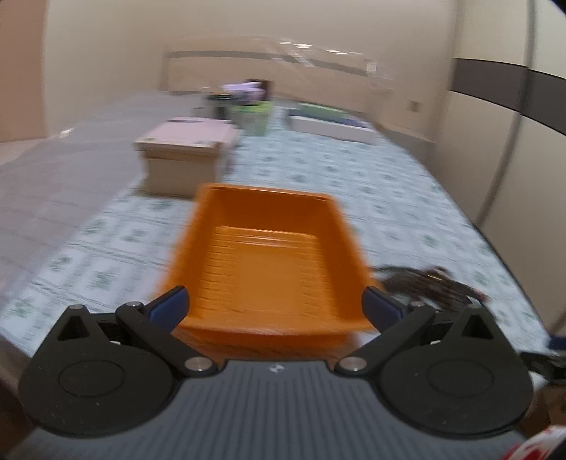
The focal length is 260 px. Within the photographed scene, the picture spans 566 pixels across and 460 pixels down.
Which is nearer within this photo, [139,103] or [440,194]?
[440,194]

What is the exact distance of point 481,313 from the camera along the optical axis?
0.217 feet

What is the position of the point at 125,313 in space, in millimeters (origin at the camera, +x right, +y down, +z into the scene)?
(-55, 32, 79)

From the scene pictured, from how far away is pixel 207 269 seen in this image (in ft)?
1.088

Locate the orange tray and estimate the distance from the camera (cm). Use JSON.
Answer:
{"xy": [265, 262], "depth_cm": 36.4}

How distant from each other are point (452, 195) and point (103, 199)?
2.081m

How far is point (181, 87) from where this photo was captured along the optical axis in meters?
1.799

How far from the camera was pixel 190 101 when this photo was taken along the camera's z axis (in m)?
1.381

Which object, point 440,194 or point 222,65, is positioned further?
point 222,65

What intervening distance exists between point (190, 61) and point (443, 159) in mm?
2190

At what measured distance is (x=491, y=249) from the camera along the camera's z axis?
0.475 metres

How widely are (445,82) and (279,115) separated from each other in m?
1.632

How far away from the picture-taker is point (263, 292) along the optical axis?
1.040 feet

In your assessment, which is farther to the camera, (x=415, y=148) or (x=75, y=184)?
(x=415, y=148)

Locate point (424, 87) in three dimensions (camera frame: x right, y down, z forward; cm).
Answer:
(123.7, -114.1, 172.4)

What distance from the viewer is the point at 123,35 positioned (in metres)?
1.055

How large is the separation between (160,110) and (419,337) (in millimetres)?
1358

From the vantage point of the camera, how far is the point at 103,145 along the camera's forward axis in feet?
2.276
